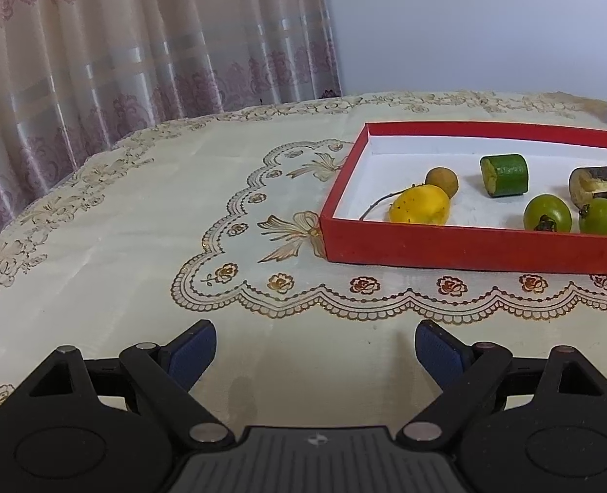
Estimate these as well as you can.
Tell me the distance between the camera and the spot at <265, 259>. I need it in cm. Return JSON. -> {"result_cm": 25.4}
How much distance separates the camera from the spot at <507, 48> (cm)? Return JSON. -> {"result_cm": 90.2}
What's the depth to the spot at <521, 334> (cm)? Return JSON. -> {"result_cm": 16.4}
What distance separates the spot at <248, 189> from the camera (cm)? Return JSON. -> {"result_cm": 35.6}
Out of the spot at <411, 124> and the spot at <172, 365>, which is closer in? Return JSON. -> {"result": "spot at <172, 365>"}
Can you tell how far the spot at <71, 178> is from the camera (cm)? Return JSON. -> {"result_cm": 53.9}
